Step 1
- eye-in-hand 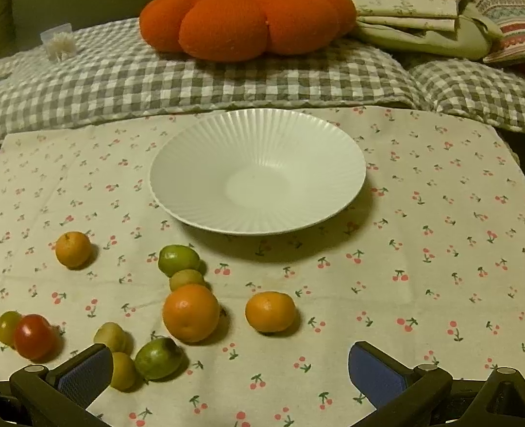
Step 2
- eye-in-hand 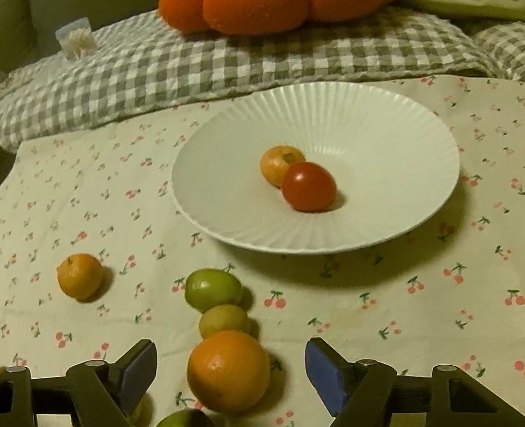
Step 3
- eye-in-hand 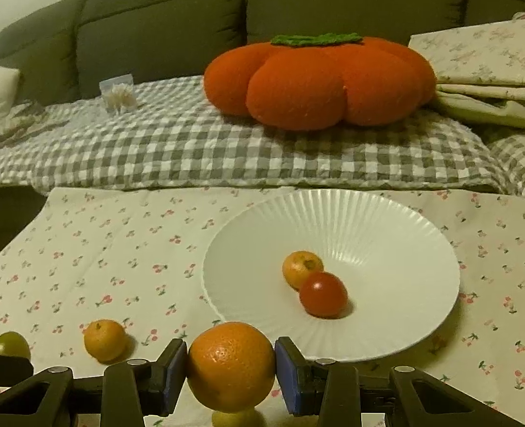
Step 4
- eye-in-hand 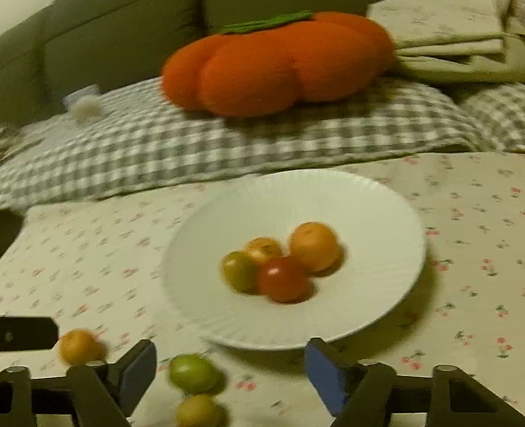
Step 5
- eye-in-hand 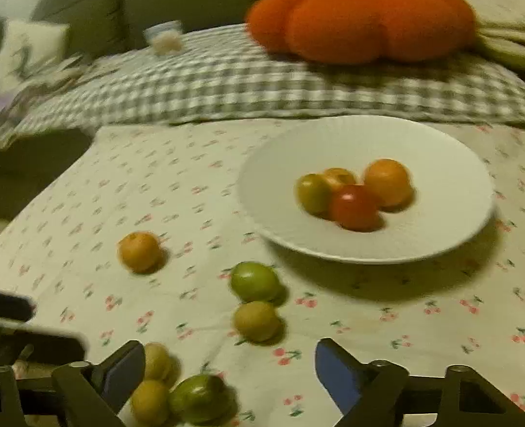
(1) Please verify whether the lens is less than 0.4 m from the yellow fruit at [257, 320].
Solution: yes
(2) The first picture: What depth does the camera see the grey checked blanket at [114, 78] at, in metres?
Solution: The grey checked blanket at [114, 78] appears at a camera distance of 0.518 m.
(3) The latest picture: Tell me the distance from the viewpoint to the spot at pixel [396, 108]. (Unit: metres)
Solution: The distance between the lens and the spot at pixel [396, 108] is 0.413 m.
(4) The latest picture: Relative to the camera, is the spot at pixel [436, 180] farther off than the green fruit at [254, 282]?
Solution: yes
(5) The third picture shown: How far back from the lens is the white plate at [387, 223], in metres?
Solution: The estimated depth of the white plate at [387, 223] from the camera is 0.338 m.
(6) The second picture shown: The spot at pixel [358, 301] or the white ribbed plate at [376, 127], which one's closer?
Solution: Looking at the white ribbed plate at [376, 127] and the spot at pixel [358, 301], the camera sits closer to the spot at pixel [358, 301].
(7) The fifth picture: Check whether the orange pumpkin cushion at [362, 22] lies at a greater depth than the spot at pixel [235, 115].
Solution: no
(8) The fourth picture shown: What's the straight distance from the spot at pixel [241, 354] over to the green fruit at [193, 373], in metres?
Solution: The spot at pixel [241, 354] and the green fruit at [193, 373] sit about 0.042 m from each other.
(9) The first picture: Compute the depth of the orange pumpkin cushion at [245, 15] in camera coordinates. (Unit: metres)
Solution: The orange pumpkin cushion at [245, 15] lies at roughly 0.458 m from the camera.
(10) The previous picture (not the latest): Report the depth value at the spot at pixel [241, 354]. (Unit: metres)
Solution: The estimated depth of the spot at pixel [241, 354] from the camera is 0.249 m.
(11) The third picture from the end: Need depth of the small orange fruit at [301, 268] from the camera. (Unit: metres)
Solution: From the lens, the small orange fruit at [301, 268] is about 0.297 m away.
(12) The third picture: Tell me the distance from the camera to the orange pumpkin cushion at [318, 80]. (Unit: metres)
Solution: The depth at the orange pumpkin cushion at [318, 80] is 0.431 m.
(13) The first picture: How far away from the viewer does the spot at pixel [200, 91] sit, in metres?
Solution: Along the camera's viewing axis, the spot at pixel [200, 91] is 0.504 m out.
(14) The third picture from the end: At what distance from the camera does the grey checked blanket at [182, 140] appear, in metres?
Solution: From the lens, the grey checked blanket at [182, 140] is about 0.512 m away.
